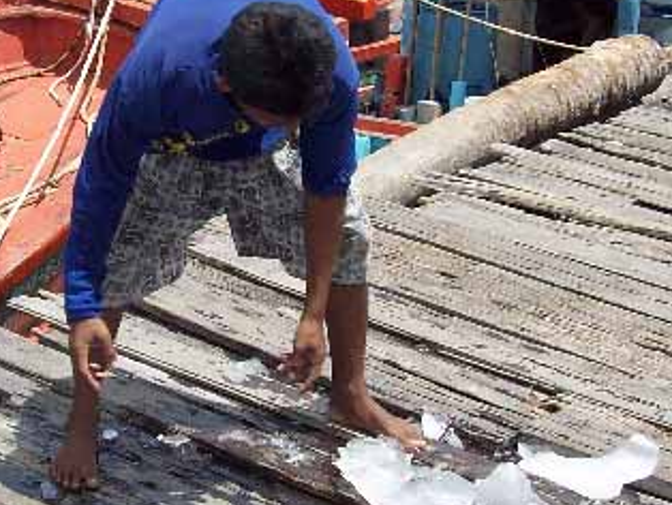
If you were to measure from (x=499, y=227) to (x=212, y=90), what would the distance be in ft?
10.2

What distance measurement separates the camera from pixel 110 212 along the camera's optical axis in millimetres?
3767

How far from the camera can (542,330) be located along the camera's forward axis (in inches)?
214

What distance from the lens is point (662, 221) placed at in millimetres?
6708

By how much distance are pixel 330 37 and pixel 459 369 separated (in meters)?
1.89

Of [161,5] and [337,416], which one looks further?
[337,416]

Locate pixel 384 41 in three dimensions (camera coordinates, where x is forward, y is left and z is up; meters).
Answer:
(10.89, -0.34, 1.51)

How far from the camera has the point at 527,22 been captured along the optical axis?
17982 mm

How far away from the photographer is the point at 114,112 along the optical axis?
144 inches

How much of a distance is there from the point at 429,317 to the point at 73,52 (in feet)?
13.7

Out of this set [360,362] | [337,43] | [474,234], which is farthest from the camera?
[474,234]

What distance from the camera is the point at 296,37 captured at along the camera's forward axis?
326 cm

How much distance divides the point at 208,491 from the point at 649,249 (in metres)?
2.88

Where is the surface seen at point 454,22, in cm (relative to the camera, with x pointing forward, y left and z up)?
(1775, -137, 267)

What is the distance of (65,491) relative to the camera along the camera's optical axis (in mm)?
3988

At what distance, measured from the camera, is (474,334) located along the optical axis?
5.34 meters

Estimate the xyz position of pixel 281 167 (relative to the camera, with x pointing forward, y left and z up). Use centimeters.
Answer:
(408, 15, 23)

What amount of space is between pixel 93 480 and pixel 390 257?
7.35 feet

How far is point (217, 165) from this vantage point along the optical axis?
4052 mm

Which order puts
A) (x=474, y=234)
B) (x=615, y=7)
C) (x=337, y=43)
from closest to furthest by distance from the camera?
(x=337, y=43) < (x=474, y=234) < (x=615, y=7)

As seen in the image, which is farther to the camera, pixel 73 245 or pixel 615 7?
pixel 615 7

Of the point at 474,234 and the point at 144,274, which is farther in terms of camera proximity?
the point at 474,234

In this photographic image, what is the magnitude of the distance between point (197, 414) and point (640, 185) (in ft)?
11.0
